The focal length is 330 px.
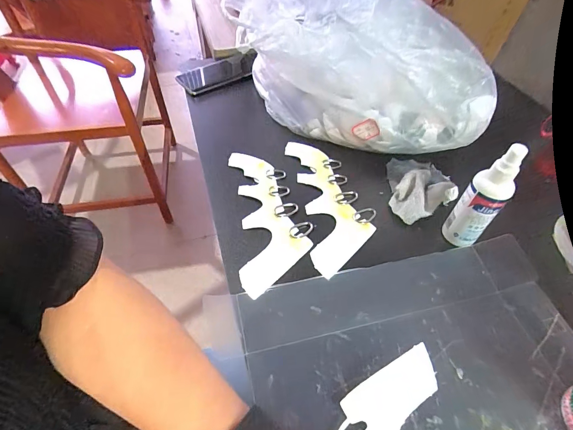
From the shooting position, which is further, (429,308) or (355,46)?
(355,46)

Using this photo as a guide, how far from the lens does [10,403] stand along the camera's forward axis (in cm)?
24.0

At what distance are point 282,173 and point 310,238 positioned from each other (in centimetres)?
11.4

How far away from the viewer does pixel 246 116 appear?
557 mm

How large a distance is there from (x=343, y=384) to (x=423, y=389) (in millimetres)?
67

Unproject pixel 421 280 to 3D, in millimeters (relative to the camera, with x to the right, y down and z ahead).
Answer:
(144, 70, 356)

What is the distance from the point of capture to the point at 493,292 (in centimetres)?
35.3

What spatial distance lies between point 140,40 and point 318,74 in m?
2.12

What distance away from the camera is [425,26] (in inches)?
18.41

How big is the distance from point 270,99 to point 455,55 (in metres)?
0.27

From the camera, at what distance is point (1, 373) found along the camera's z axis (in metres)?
0.23

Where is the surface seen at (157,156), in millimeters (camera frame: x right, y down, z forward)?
(-627, -285, 1623)

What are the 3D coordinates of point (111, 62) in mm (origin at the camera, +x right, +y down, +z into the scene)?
(-430, -373, 819)

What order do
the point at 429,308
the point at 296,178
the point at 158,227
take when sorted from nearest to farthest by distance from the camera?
1. the point at 429,308
2. the point at 296,178
3. the point at 158,227

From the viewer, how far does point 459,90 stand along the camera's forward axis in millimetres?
431

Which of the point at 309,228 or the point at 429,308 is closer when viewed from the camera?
the point at 429,308

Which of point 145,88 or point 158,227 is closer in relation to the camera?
point 158,227

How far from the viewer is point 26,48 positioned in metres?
0.81

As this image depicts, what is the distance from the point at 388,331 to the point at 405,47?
1.242ft

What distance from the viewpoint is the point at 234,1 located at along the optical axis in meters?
0.51

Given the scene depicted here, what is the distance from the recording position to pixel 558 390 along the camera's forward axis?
0.29m

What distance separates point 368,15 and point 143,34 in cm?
221.0

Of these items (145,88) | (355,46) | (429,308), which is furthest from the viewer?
(145,88)
